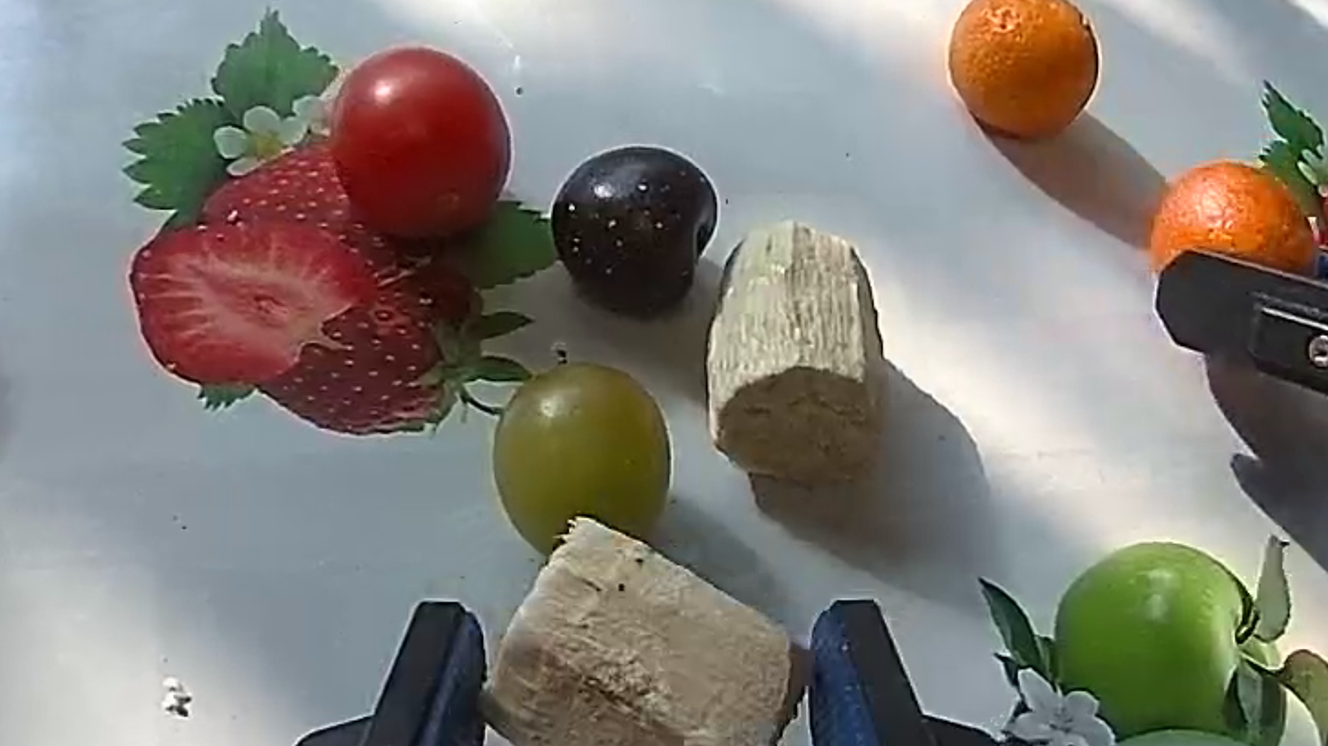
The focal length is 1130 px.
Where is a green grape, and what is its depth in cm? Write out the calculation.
Location: (582, 442)
Endpoints: (493, 468), (666, 440)
Span in the image = sqrt((666 - 493)**2 + (468 - 440)**2) = 175 px
True span ~ 2.4 cm
Distance from the camera = focal length * true span / span in the image = 1130 * 2.4 / 175 = 15.5 cm
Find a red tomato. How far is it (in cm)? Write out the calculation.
Location: (420, 130)
Endpoints: (420, 48), (420, 239)
Span in the image = 239 - 48 = 191 px
True span ~ 3.2 cm
Distance from the camera = focal length * true span / span in the image = 1130 * 3.2 / 191 = 18.9 cm
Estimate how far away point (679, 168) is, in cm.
18.4
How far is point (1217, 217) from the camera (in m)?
0.199
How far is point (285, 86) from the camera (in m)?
0.205
